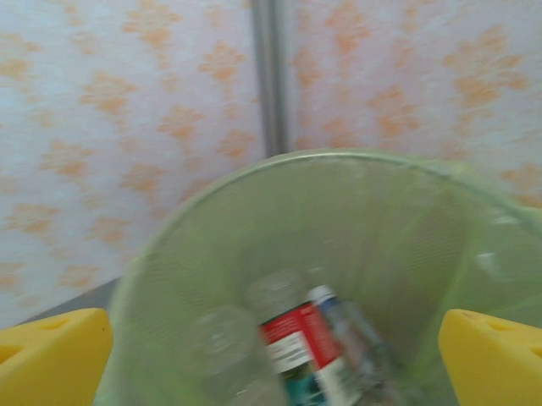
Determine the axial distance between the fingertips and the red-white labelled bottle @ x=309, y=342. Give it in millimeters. Still 131mm.
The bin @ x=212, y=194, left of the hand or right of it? Hmm, left.
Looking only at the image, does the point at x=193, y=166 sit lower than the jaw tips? No.
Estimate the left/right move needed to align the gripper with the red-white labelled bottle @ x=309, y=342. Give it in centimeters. Best guess: 3cm to the right.
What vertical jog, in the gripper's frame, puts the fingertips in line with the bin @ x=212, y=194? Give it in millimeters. It's 32mm down.
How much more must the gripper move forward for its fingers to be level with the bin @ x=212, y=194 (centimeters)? 16cm more.
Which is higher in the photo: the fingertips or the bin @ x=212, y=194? The bin @ x=212, y=194 is higher in the photo.
